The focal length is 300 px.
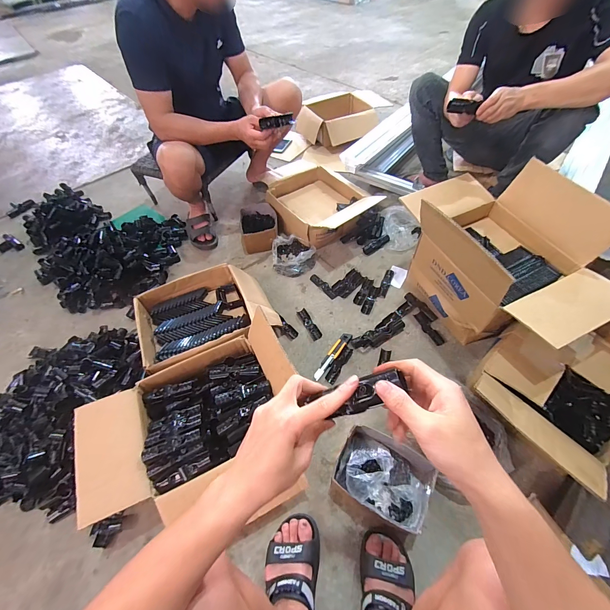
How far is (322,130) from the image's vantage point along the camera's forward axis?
1.651m

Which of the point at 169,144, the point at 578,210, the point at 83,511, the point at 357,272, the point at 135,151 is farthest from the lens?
the point at 135,151

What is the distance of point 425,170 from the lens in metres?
1.332

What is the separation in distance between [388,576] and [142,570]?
1.767 ft

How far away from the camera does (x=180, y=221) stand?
1367mm

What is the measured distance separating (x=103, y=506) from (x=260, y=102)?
1.315m

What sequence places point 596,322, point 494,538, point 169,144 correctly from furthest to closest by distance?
point 169,144, point 596,322, point 494,538

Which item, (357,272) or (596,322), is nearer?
(596,322)

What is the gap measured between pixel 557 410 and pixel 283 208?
41.84 inches

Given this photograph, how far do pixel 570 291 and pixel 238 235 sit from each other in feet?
3.703

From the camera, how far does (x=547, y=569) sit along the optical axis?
24.8 cm

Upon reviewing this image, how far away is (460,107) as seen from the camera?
0.811 metres

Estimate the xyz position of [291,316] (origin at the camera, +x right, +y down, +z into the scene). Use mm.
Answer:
(-47, 41, 1035)

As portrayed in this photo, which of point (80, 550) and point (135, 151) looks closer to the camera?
point (80, 550)

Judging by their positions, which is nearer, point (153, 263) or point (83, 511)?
point (83, 511)

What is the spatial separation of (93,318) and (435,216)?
118.5cm

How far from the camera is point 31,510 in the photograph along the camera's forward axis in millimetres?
739

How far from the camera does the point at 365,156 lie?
4.170ft

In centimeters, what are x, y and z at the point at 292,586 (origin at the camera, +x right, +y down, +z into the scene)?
(-2.6, 56.0, 59.8)

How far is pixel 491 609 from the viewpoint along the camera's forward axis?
0.302 m

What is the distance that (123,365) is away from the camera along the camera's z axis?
0.902 meters

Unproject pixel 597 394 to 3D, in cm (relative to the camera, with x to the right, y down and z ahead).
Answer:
(68.1, 20.9, 70.1)

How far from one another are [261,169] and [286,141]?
18.40 inches
